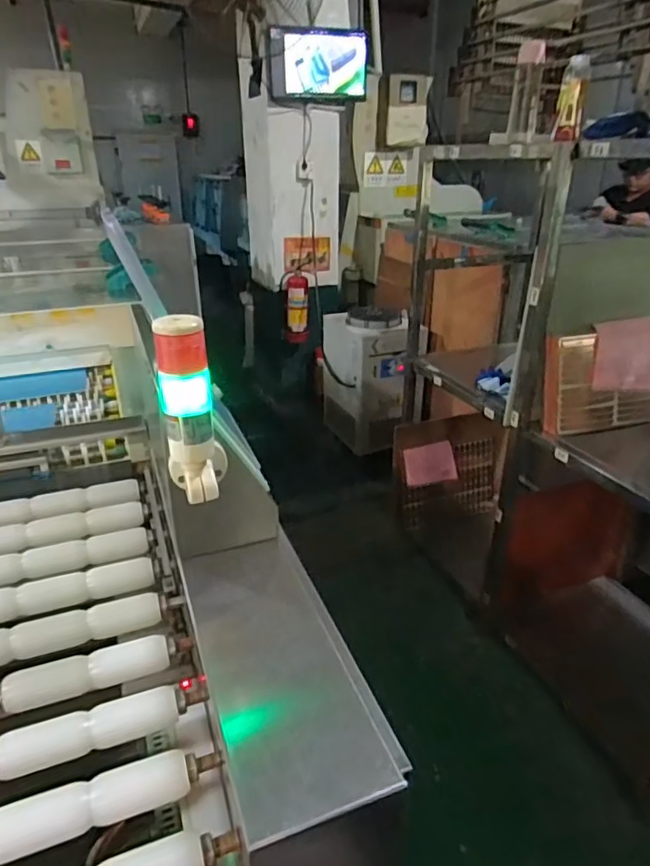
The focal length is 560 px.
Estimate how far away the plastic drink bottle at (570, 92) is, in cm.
136.3
